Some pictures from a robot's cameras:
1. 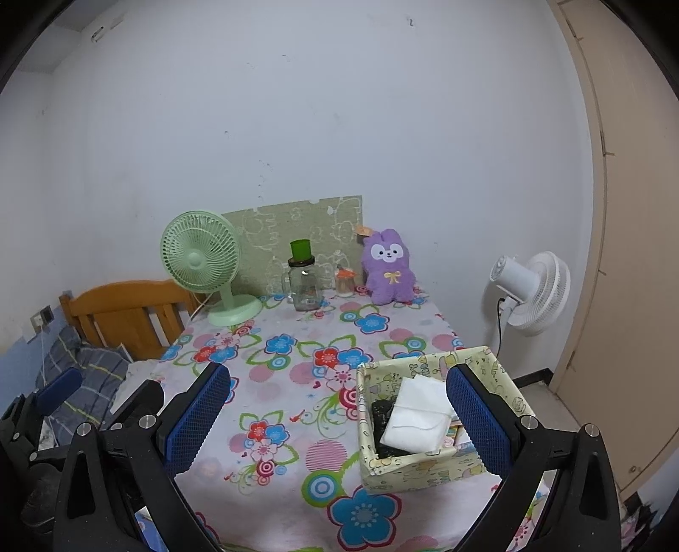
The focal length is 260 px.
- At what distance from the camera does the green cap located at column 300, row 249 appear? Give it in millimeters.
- ~659 mm
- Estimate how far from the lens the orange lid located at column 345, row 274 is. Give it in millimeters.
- ~726 mm
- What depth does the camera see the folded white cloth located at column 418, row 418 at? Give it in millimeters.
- ~260 mm
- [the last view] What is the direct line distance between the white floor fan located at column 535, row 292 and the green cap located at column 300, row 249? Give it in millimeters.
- ~713 mm
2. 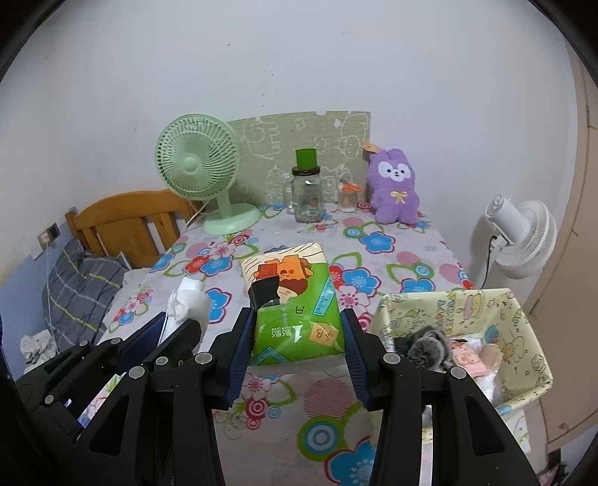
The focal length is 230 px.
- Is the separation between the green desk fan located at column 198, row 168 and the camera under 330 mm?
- nope
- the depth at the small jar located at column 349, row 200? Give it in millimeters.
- ~616 mm
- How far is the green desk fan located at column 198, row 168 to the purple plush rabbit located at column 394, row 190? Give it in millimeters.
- ~471 mm
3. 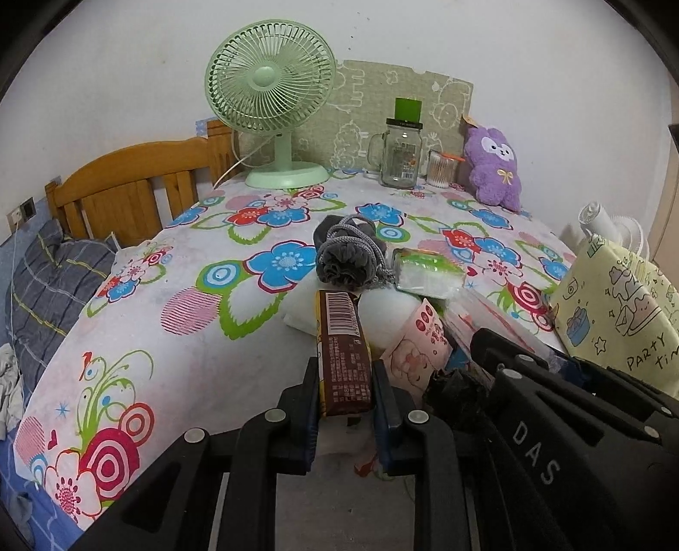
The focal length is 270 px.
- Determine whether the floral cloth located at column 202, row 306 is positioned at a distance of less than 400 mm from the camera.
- yep
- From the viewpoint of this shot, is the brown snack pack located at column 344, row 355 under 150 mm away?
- yep
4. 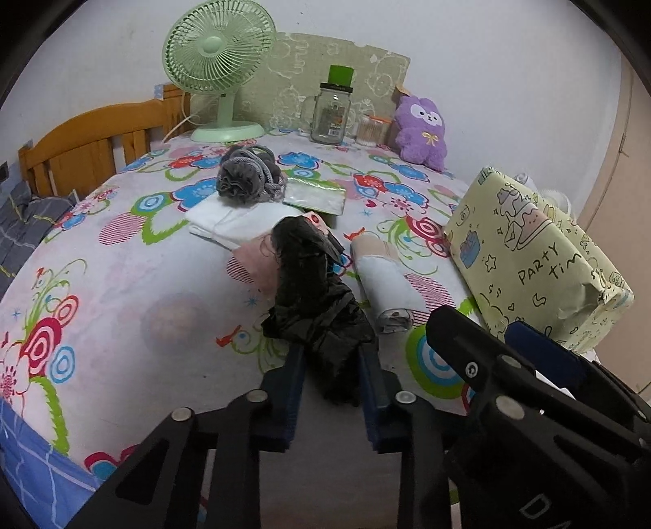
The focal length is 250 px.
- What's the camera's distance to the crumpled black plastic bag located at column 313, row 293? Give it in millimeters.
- ~126 mm
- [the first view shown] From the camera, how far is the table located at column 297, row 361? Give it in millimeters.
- ~514 mm
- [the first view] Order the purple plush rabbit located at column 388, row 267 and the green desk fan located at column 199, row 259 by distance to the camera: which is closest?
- the green desk fan
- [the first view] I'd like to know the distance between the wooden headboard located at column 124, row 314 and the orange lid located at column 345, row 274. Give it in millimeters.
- ~925 mm
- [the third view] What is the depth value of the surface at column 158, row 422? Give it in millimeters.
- ~116 mm
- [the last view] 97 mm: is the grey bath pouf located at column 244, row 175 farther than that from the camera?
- yep
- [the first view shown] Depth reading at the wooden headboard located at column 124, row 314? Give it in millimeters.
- ~814 mm
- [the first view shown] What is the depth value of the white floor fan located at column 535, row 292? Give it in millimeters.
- ~642 mm
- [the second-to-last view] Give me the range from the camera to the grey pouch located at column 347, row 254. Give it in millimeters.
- ~174 mm
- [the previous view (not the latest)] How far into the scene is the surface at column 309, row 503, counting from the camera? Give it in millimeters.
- ~92 mm
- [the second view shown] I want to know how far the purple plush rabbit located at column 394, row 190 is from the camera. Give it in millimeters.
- ~531 mm
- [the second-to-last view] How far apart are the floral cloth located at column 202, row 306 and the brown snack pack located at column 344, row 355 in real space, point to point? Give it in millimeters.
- ~154 mm
